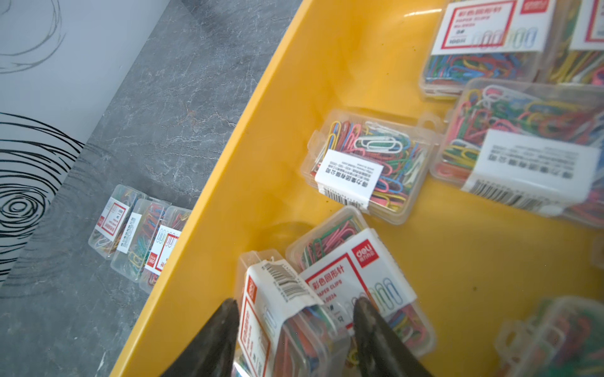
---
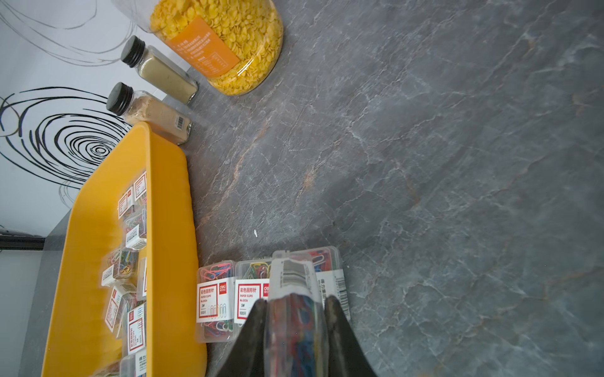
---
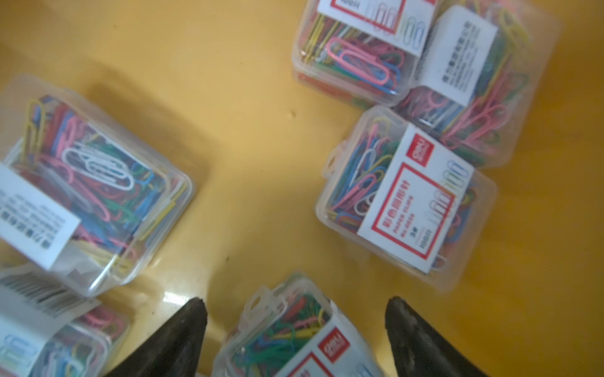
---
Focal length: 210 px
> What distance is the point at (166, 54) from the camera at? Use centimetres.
9.9 cm
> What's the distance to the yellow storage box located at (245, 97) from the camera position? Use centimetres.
10.3 cm
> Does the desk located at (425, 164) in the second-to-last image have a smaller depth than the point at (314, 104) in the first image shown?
no
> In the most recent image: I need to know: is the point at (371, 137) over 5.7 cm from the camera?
yes
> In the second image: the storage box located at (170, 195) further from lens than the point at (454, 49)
yes
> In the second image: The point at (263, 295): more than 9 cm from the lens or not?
yes
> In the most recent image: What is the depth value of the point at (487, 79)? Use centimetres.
9.4 cm
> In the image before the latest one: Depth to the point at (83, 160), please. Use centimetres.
55.9 cm
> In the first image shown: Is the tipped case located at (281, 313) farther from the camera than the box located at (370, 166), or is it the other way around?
the box
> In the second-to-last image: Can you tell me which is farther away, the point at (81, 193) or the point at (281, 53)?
the point at (81, 193)
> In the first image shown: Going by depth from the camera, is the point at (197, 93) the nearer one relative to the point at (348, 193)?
no
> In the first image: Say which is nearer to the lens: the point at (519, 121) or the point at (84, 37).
the point at (519, 121)
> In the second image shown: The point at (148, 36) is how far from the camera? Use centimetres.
41.2 cm
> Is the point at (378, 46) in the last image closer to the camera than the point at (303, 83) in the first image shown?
yes
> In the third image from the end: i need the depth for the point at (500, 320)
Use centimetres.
9.4 cm
